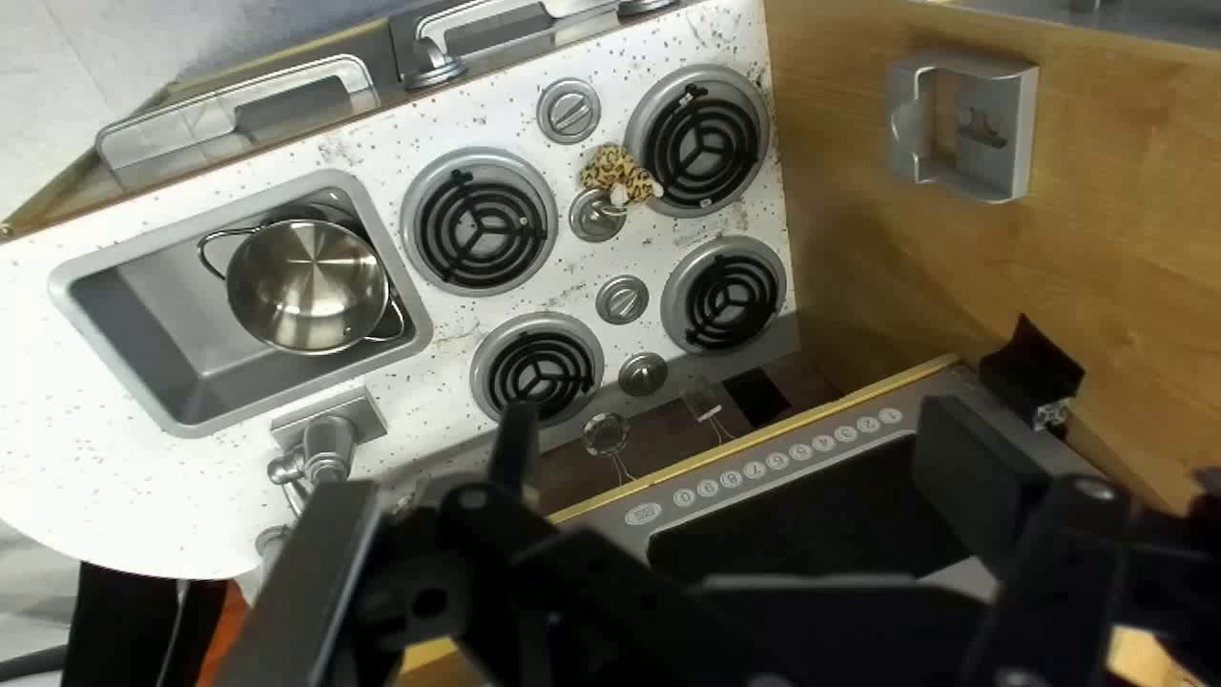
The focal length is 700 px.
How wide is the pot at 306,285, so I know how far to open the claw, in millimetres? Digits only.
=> 127
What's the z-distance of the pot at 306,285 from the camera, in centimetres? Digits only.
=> 60
